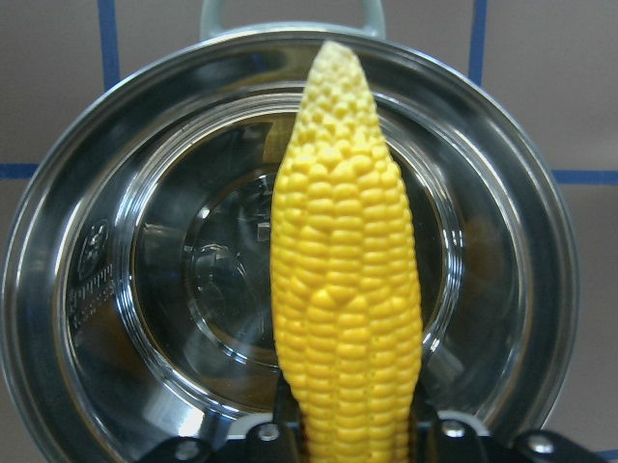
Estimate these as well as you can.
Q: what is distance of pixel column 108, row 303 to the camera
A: 236mm
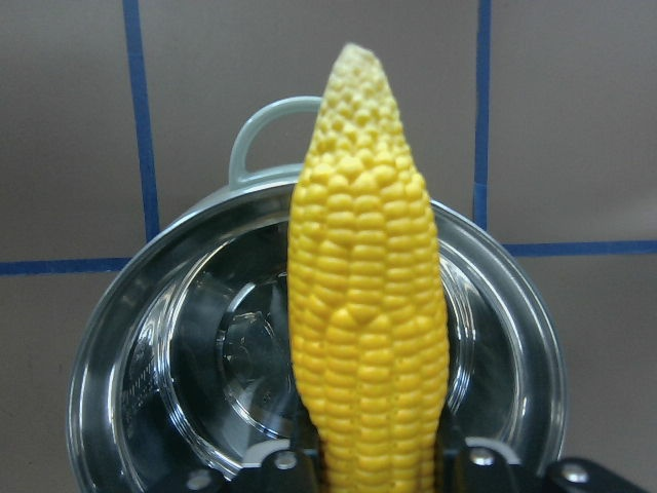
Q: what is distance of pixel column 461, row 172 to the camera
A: 345mm
